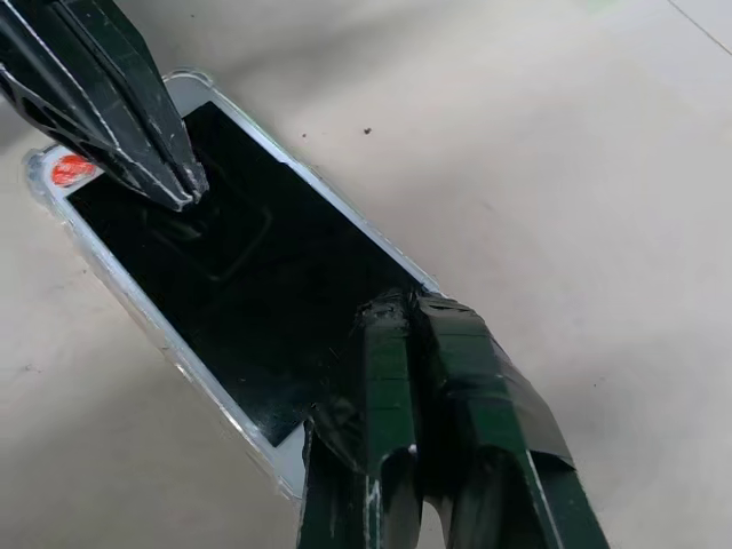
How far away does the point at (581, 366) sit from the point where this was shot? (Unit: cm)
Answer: 11.1 cm.
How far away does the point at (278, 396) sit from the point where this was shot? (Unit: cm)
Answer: 10.0 cm.
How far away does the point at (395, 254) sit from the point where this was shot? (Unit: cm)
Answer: 11.9 cm.
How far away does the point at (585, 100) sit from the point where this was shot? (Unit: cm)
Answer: 14.9 cm.
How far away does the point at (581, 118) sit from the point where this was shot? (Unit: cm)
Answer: 14.5 cm.
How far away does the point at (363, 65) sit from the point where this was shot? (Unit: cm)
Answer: 14.7 cm.
